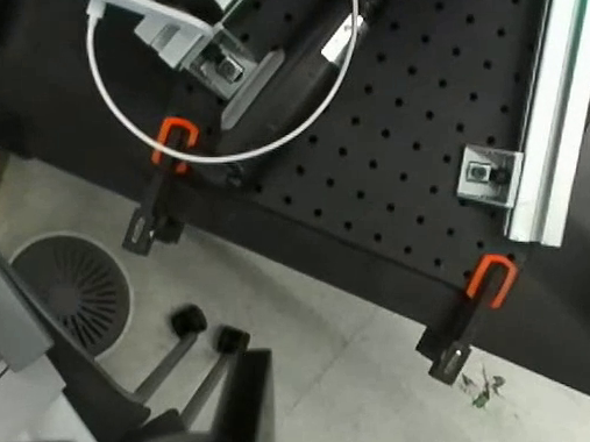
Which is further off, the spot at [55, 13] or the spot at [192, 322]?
the spot at [192, 322]
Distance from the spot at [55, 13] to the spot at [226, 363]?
93.0 cm
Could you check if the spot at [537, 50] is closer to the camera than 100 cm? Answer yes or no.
yes
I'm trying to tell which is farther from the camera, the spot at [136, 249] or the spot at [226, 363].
the spot at [226, 363]
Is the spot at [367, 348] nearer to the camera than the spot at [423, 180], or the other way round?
the spot at [423, 180]
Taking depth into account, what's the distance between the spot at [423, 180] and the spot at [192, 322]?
94.9 cm
